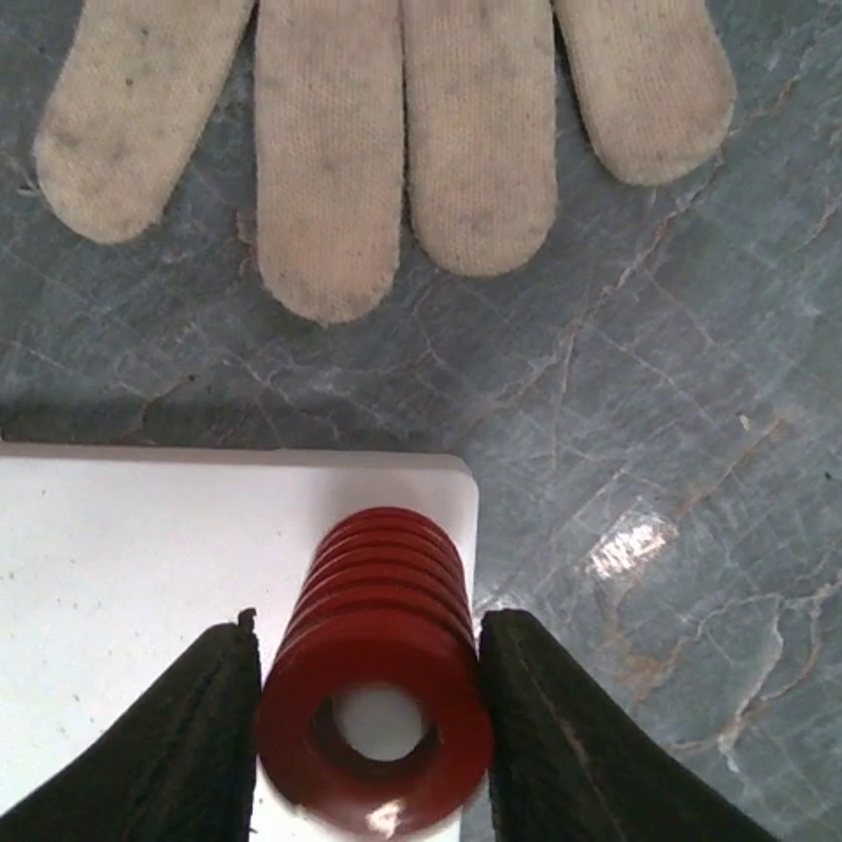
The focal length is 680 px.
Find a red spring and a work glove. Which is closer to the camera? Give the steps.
Red spring: at (378, 676), depth ≈ 8.5 cm
Work glove: at (386, 123), depth ≈ 13.7 cm
Depths: 8.5 < 13.7
Answer: red spring
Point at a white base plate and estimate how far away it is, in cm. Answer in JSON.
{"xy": [55, 597], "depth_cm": 15.0}
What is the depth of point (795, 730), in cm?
16.2
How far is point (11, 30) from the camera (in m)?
0.144
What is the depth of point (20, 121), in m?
0.147
